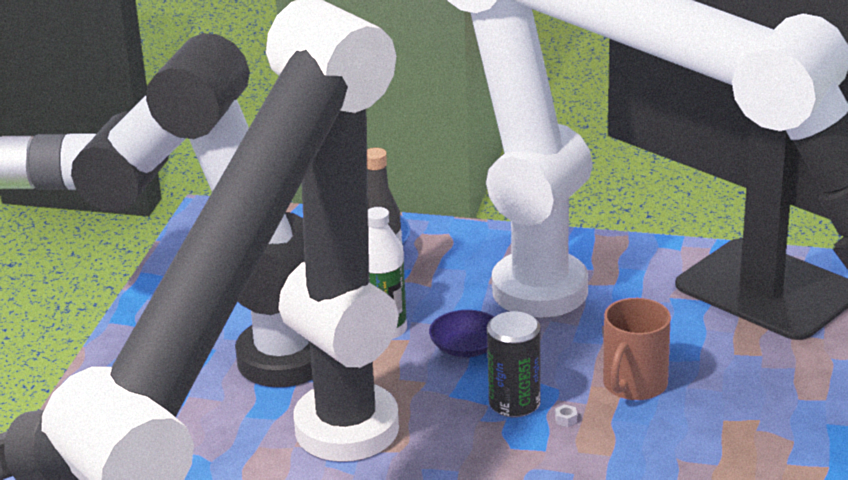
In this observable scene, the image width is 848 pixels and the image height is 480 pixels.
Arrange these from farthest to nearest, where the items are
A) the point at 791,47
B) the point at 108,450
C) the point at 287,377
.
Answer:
the point at 287,377, the point at 791,47, the point at 108,450

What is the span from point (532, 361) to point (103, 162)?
1.988 ft

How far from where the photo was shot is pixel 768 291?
7.856 feet

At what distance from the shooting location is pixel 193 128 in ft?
6.931

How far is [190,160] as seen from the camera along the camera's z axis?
14.087 feet

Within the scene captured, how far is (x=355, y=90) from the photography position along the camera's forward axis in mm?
1906

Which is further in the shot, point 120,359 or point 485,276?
point 485,276

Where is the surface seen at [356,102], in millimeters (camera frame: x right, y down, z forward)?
(-74, -151, 1914)

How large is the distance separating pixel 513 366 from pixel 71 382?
69.4cm

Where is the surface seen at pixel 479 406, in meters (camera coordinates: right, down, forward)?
(0.071, 0.213, 2.227)

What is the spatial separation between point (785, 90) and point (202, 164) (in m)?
0.713

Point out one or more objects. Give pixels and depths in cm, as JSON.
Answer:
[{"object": "bowl", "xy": [461, 332], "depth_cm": 236.4}, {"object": "mug", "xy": [636, 348], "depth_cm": 218.5}]

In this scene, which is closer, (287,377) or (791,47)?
(791,47)

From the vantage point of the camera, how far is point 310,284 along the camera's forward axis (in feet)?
6.746

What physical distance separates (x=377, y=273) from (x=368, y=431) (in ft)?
0.845

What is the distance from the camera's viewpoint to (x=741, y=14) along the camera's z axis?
226.9cm

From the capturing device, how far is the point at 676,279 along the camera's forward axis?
244.9 cm

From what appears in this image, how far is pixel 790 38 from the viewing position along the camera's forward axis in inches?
79.43
